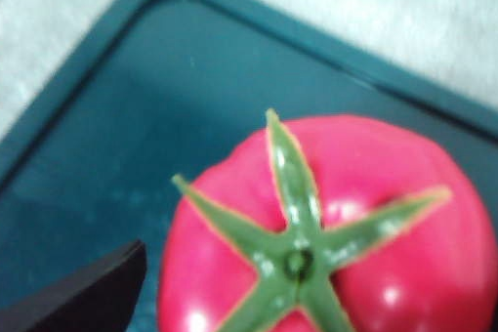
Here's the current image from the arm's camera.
Compute the up-down displacement of the tomato @ x=378, y=208 from the gripper's pointing axis in the end effector's frame. [meters]
up 0.031

Is the tray @ x=105, y=109 right of the gripper or left of it?
left

How far forward of the tool tip is the tray @ x=105, y=109, along the tool axis in meters? Number only.
0.060

Must the end effector translate rightward to align with the tomato @ x=378, y=208? (yes/no)
Yes.

What's the camera depth reading for the tomato @ x=378, y=208 in meters? Number only.
0.084

